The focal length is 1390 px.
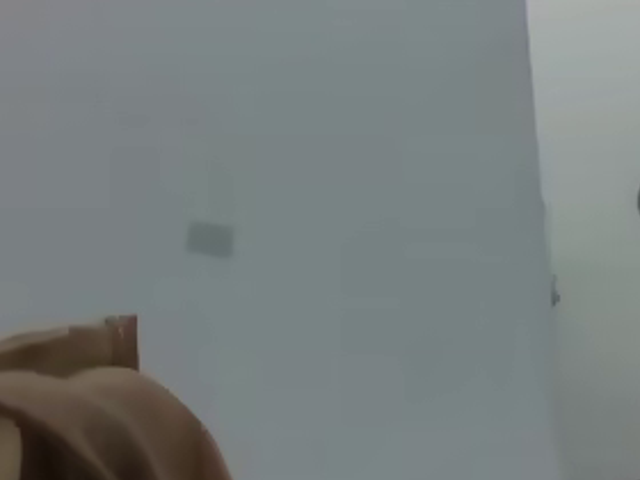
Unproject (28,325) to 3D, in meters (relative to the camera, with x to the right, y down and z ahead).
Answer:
(-0.198, 0.059, 0.939)

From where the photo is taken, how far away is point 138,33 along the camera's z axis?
3.055 feet

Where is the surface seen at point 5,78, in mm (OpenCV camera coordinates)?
(-217, -112, 953)

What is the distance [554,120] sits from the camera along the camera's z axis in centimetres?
237.1

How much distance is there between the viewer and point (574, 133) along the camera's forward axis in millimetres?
2362

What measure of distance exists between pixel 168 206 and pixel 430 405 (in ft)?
0.712

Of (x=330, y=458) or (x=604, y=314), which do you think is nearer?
(x=330, y=458)

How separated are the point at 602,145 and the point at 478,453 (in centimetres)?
155.3

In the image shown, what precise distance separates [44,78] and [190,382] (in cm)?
23.2

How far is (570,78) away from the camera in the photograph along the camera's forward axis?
2364mm

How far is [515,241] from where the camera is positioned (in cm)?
87.0

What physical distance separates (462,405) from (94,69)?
332 mm

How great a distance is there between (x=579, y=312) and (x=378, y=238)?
4.989 ft

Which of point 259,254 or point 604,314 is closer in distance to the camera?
point 259,254

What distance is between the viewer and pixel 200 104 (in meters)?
0.920

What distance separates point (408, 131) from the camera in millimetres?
887

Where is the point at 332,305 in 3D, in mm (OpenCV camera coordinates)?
(8, 42, 896)

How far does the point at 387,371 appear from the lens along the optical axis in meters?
0.886

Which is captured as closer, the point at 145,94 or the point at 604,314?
the point at 145,94

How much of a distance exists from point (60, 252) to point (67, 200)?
0.036 metres

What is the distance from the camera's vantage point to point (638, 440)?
232.6 cm
